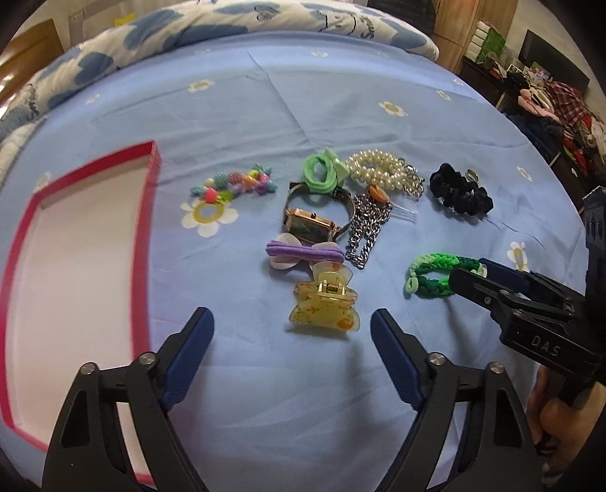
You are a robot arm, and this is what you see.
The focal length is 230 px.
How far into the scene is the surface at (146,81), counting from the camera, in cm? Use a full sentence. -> The surface at (146,81) appears at a camera distance of 34.2cm.
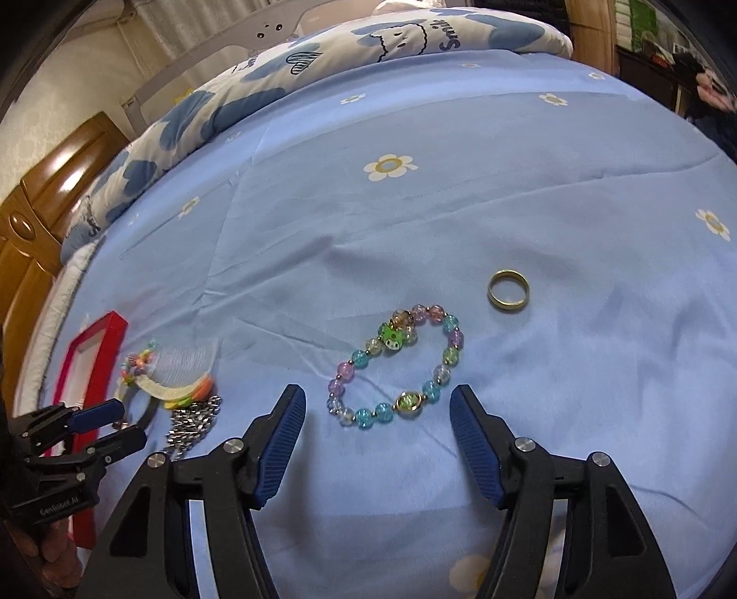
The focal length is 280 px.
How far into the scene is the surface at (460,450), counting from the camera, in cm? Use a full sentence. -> The surface at (460,450) appears at a camera distance of 10.3cm.
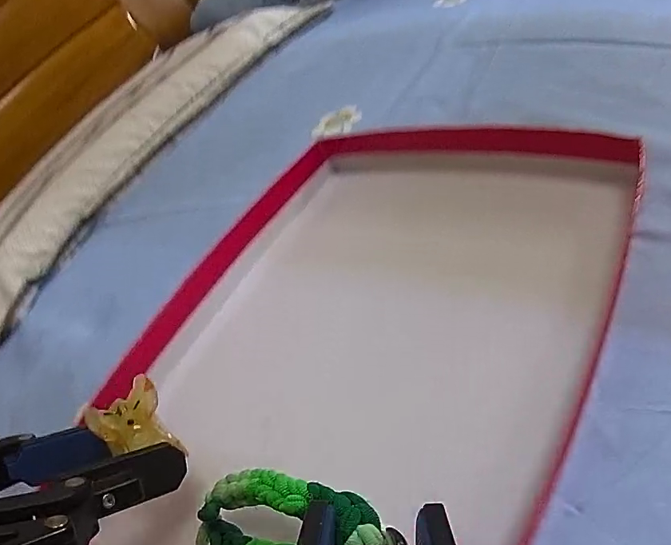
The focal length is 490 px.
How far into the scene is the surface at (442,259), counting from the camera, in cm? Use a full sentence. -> The surface at (442,259) appears at a camera distance of 23.7cm.
